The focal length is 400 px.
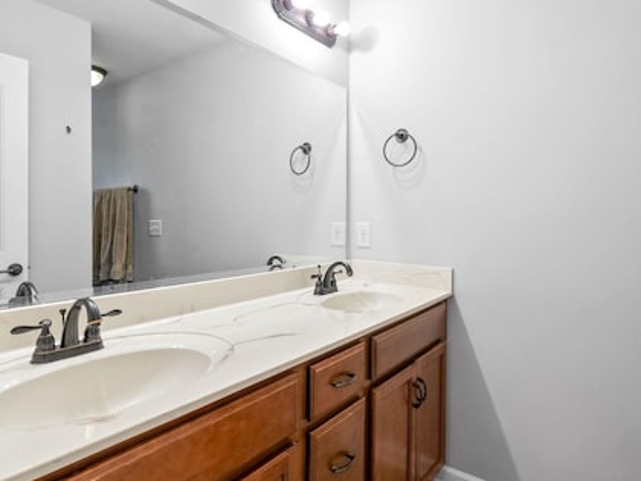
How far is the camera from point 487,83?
1577 millimetres

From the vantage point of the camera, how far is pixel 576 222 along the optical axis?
1.42m

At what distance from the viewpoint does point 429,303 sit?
5.14 feet

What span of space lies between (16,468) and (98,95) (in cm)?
96

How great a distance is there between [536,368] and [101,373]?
1471mm

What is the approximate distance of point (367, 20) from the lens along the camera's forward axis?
6.37ft

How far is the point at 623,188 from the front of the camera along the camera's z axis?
4.30 feet

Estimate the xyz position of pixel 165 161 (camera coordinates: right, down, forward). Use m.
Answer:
(-0.50, -0.27, 1.36)

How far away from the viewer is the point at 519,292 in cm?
156

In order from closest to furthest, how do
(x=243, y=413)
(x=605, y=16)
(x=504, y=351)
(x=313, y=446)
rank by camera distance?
(x=243, y=413)
(x=313, y=446)
(x=605, y=16)
(x=504, y=351)

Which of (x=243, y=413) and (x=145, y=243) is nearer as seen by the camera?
(x=243, y=413)

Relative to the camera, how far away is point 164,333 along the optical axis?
121 centimetres

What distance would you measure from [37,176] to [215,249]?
0.61m

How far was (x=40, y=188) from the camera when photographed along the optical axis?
1114 mm

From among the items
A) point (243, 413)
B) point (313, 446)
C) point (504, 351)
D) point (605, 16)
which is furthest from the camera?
point (504, 351)

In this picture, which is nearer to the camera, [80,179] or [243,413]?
[243,413]

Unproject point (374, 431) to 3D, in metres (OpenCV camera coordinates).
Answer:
(0.18, 0.60, 1.32)

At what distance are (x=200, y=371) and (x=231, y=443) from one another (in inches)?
8.3

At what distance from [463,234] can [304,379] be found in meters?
0.99

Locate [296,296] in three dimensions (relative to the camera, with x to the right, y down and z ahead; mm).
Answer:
(-90, 230, 1720)

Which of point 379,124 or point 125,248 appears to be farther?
point 379,124

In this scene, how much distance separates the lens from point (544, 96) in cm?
144

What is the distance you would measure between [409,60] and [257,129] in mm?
780
